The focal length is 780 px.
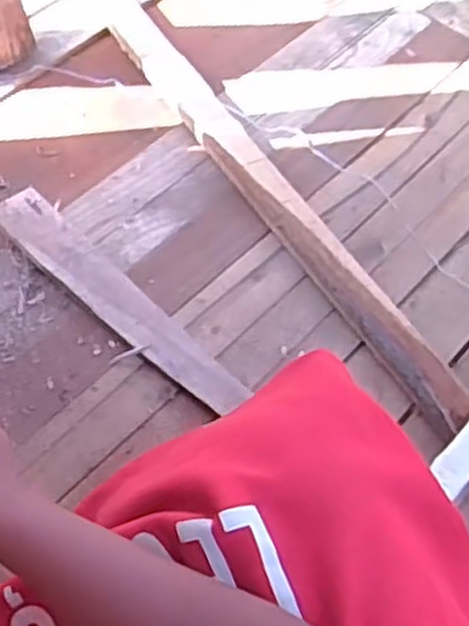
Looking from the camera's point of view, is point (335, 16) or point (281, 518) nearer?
point (281, 518)

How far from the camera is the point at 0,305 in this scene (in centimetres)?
86.0

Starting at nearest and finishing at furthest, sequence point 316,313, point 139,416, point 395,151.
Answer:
point 139,416 < point 316,313 < point 395,151

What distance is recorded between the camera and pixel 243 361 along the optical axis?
832mm

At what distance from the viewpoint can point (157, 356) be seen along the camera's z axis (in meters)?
0.811

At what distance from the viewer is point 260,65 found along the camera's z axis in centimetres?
111.8

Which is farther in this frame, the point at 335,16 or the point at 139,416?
the point at 335,16

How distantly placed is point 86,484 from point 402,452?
31.9 cm

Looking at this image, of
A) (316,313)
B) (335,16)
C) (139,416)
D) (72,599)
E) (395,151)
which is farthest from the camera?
(335,16)

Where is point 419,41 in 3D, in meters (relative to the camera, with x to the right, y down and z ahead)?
(0.259, -0.372, 1.141)

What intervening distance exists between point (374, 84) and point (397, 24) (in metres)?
0.133

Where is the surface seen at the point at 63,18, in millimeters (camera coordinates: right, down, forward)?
(-232, -395, 1130)

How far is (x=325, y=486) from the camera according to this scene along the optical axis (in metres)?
0.505

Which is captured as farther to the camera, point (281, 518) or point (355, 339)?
point (355, 339)

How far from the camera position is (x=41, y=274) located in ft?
2.899

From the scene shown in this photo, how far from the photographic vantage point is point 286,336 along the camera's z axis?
0.850 meters

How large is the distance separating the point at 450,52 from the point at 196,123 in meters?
0.394

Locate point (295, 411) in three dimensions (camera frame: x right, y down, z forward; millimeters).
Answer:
(44, 71, 553)

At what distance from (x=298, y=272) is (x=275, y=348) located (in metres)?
0.103

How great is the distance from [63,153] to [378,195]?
1.274 feet

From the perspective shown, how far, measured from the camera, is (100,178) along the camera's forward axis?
3.244 feet

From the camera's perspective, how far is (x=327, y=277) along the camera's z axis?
0.876 m

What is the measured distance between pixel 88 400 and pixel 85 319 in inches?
3.76
